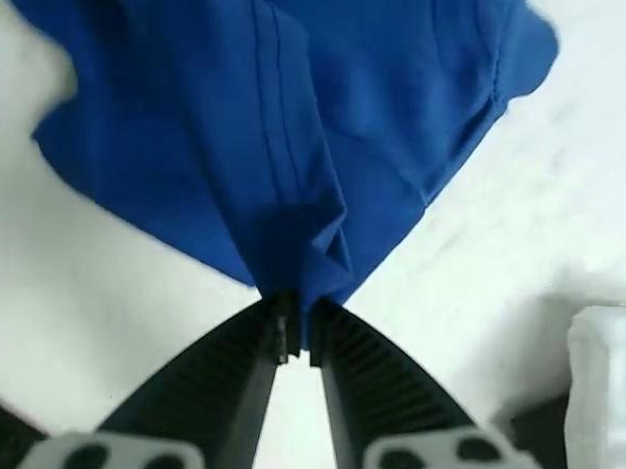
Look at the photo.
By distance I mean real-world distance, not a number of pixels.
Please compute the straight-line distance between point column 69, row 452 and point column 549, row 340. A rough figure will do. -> They're about 10 inches apart.
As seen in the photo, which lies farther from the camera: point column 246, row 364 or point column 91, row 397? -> I think point column 91, row 397.
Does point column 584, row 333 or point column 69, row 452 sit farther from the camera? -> My answer is point column 584, row 333.
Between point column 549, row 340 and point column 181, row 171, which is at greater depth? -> That would be point column 549, row 340.
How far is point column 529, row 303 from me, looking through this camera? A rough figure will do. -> Point column 529, row 303 sits about 10 inches away.
